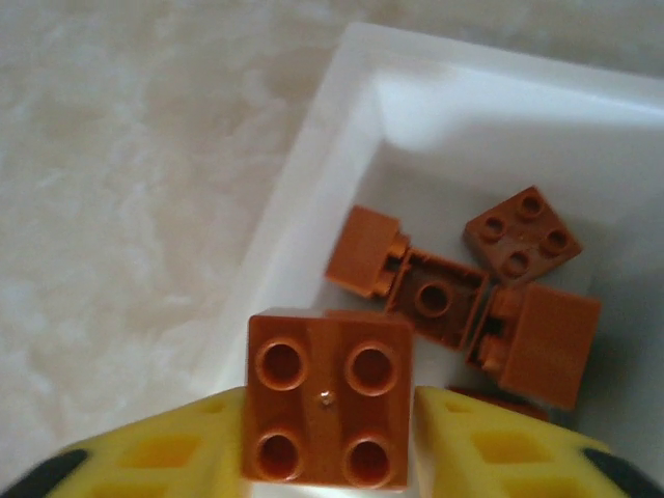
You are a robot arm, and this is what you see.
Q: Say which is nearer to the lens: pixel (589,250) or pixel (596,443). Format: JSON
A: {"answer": "pixel (596,443)"}
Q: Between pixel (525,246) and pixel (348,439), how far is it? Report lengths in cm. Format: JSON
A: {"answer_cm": 11.2}
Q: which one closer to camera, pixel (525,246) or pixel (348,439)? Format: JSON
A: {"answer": "pixel (348,439)"}
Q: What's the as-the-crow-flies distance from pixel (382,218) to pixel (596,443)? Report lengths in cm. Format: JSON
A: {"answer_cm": 10.5}
